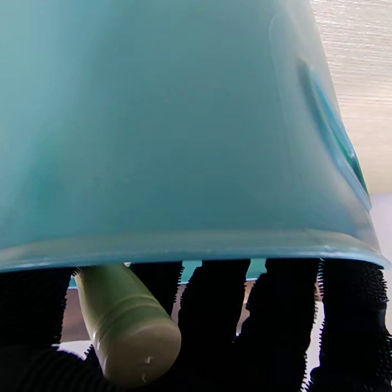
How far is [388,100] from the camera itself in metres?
0.26

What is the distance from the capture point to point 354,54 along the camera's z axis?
20.4cm

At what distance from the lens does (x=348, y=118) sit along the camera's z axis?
279 millimetres

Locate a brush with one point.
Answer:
(127, 326)

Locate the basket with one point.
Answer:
[132, 141]

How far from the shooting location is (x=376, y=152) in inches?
13.90

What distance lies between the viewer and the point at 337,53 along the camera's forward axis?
20.1 cm

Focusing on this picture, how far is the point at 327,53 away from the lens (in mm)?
200

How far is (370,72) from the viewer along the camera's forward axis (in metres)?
0.22
